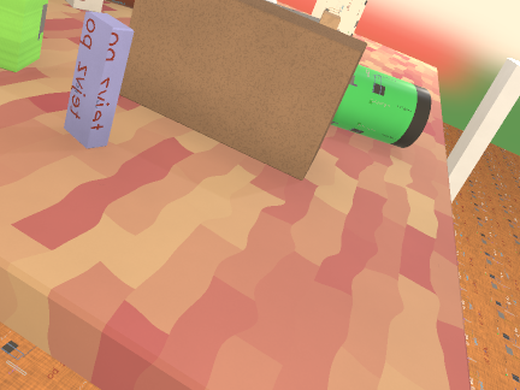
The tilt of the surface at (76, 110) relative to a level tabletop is 90 deg.
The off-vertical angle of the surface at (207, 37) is 0 deg.
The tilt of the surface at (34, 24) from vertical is 0 deg.
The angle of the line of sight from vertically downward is 62 deg.
